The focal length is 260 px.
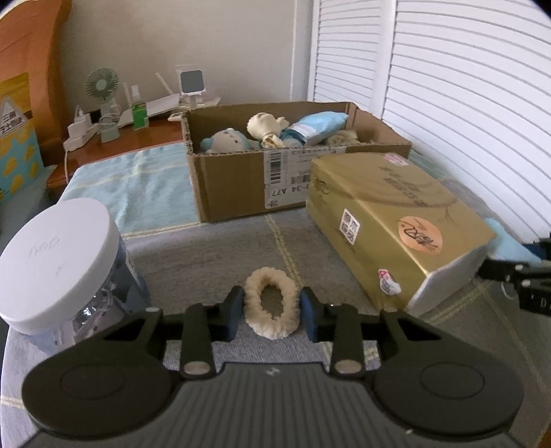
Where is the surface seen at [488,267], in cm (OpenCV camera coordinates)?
(18.8, 3.2, 16.3)

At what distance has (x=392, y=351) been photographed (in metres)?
0.069

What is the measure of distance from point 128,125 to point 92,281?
2.432 ft

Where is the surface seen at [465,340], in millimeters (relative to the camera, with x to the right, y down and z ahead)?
(139, 79, 133)

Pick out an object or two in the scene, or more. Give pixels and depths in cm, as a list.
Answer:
- open cardboard box [241,179]: 20.1 cm
- fan [101,86]: 48.2 cm
- gold tissue pack [396,220]: 13.7 cm
- white lid [58,258]: 9.8 cm
- cream fluffy hair scrunchie [270,303]: 15.8 cm

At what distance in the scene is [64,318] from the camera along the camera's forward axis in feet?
0.276

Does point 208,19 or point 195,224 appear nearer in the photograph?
point 195,224

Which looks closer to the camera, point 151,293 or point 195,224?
point 151,293

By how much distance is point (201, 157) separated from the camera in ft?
0.581

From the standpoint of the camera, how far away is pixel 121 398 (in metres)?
0.042

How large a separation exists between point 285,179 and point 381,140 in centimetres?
14.8

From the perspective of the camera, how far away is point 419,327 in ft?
0.246

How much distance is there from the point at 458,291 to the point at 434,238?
0.278 ft

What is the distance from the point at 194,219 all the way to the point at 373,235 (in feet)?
0.517

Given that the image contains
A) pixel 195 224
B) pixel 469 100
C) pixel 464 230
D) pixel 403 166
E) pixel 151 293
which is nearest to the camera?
pixel 464 230

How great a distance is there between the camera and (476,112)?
0.260 metres

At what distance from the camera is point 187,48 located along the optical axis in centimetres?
66.3

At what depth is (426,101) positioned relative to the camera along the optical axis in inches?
13.84
